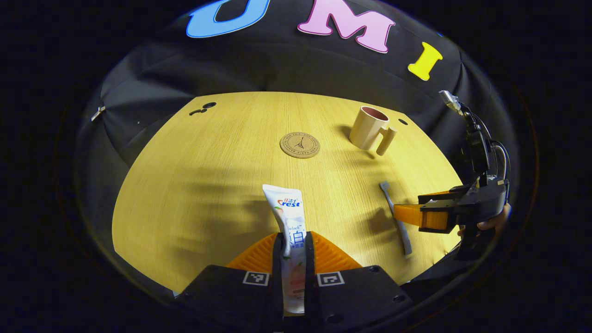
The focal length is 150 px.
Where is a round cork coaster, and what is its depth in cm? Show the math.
Pixel: (299, 144)
Edges: (280, 145), (319, 145)
Apparent size = 319 - 280 = 39 px
Real size ~ 8.8 cm
Distance = focal length * real size / apparent size = 150 * 8.8 / 39 = 33.8 cm
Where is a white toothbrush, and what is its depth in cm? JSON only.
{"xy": [385, 185], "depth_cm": 27.1}
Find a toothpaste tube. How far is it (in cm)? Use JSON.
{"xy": [284, 198], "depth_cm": 13.8}
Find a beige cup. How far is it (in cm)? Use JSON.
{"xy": [371, 124], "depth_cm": 29.1}
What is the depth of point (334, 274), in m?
0.061
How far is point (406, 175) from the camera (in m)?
0.304
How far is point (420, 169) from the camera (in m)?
0.325
